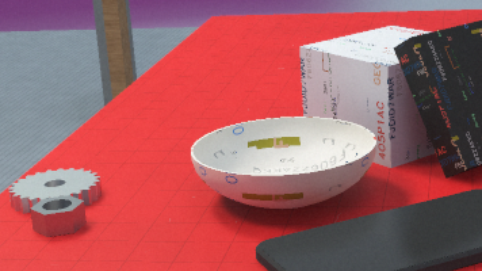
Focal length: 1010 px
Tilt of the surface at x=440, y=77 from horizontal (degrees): 60°
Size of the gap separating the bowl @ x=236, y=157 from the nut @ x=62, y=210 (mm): 65 mm
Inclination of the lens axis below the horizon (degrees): 17°
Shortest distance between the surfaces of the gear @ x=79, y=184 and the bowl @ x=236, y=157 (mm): 63 mm
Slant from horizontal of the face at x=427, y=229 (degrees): 0°
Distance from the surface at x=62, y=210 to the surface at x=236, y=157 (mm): 118 mm
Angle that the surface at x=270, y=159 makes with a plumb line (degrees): 55°
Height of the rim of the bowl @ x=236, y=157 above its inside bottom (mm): 26 mm
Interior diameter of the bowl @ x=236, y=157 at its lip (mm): 106 mm
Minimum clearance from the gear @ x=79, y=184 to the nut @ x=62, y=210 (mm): 8 mm
